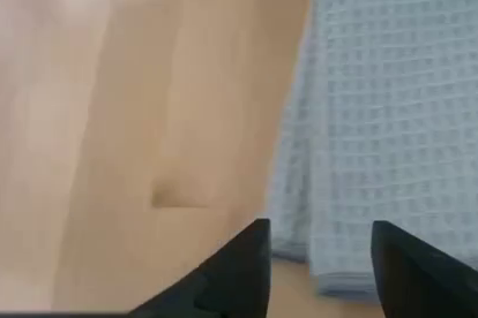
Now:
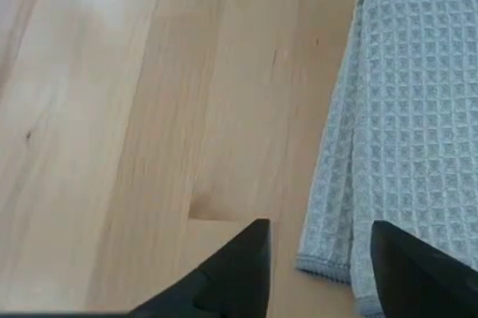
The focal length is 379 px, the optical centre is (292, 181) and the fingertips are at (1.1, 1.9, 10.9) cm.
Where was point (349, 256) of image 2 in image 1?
[307, 235]
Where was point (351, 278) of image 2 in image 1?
[309, 257]
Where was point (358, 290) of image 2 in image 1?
[315, 269]
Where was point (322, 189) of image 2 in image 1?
[281, 171]
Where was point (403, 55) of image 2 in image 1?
[359, 34]
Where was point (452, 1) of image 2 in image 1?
out of view
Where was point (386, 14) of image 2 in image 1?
out of view
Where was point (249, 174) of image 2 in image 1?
[210, 160]
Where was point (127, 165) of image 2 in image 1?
[90, 157]
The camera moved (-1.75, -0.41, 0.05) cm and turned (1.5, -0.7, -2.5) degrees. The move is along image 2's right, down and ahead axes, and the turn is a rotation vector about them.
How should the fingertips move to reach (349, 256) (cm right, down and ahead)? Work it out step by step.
Same point in image 1: (307, 235)
Lens distortion: small
Without the rotation = (307, 235) rotated by (-1.5, 0.7, 2.5) degrees = (309, 246)
Parallax in x = 309 − 349 = -40 px
Pixels from centre = 309 − 292 = 17 px
Depth = (focal length × move right − pixels from centre × move ahead) / parallax = (379 × (-1.75) − 17 × 0.05) / (-40) = (-663.25 − 0.85) / (-40) = -664.1 / (-40) = 16.6 cm
Right of the camera = (x − centre x) × depth / focal length = (349 − 292) × 16.6 / 379 = 2.5 cm
Down from the camera = (y − centre y) × depth / focal length = (256 − 181) × 16.6 / 379 = 3.3 cm
Offset = (right, down, depth) − fingertips = (2.5, 3.3, 16.6) − (1.1, 1.9, 10.9) = (1.4, 1.4, 5.7) cm
If I closed now, would that point be between the fingertips? no
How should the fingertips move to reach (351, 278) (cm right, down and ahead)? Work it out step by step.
Same point in image 1: (309, 257)
Lens distortion: small
Without the rotation = (309, 257) rotated by (-1.5, 0.7, 2.5) degrees = (310, 268)
Parallax in x = 310 − 351 = -41 px
Pixels from centre = 310 − 292 = 18 px
Depth = (focal length × move right − pixels from centre × move ahead) / parallax = (379 × (-1.75) − 18 × 0.05) / (-41) = (-663.25 − 0.9) / (-41) = -664.15 / (-41) = 16.2 cm
Right of the camera = (x − centre x) × depth / focal length = (351 − 292) × 16.2 / 379 = 2.5 cm
Down from the camera = (y − centre y) × depth / focal length = (278 − 181) × 16.2 / 379 = 4.1 cm
Offset = (right, down, depth) − fingertips = (2.5, 4.1, 16.2) − (1.1, 1.9, 10.9) = (1.4, 2.2, 5.3) cm
If I closed now, would that point be between the fingertips? no
